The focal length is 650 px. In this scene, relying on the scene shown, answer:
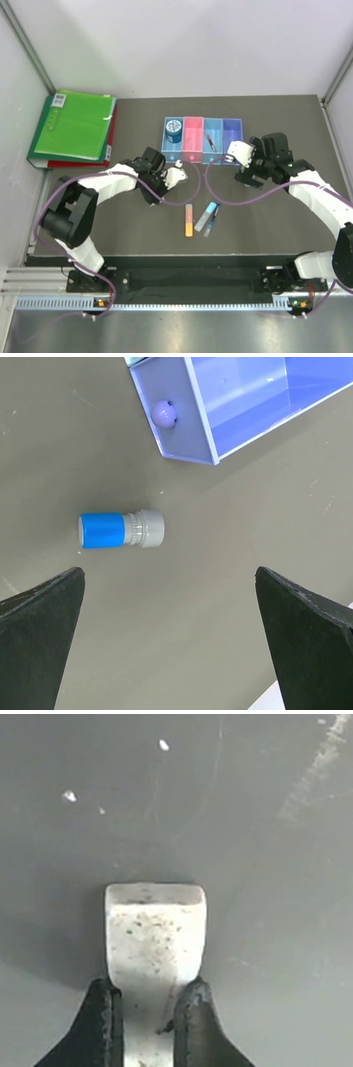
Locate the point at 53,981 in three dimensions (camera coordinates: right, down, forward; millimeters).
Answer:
(-29, 21, 150)

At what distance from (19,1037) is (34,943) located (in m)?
0.028

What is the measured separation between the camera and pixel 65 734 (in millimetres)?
125

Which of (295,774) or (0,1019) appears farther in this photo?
(0,1019)

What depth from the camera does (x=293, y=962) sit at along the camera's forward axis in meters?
0.151

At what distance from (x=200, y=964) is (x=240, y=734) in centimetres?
5.3

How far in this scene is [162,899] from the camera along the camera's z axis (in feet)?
0.439

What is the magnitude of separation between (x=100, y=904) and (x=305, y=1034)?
0.061 meters

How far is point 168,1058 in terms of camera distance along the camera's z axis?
14.6 centimetres

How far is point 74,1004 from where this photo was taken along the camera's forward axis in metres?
0.154

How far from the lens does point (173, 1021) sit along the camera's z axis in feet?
0.448

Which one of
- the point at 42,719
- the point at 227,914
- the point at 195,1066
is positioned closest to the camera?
the point at 195,1066

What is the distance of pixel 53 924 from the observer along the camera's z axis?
144 millimetres

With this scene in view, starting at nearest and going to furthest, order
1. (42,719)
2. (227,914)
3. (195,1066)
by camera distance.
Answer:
(195,1066) → (42,719) → (227,914)

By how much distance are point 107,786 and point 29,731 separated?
0.060 ft

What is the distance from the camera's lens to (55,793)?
0.130m

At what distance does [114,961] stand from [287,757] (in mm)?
54

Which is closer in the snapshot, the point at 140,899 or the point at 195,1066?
the point at 195,1066

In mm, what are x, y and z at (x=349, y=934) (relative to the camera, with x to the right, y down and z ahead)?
(39, 10, 148)

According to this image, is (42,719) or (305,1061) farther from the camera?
(305,1061)

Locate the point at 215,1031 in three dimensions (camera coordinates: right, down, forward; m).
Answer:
(0.007, 0.024, 0.109)

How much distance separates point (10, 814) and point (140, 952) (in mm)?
39

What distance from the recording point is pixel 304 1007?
0.513 ft
